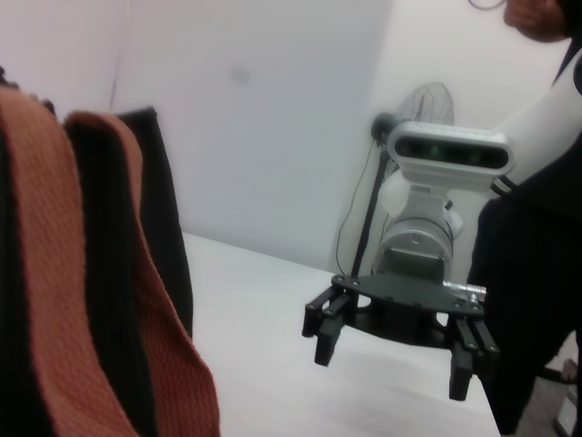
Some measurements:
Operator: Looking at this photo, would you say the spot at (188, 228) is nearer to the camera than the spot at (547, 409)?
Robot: Yes.
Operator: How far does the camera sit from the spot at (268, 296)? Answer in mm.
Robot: Approximately 662 mm.
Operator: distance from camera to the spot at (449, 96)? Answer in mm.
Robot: Approximately 2542 mm.
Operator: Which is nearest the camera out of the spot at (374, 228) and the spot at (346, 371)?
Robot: The spot at (346, 371).
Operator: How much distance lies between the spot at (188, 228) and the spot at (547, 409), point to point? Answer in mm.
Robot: Approximately 1971 mm.
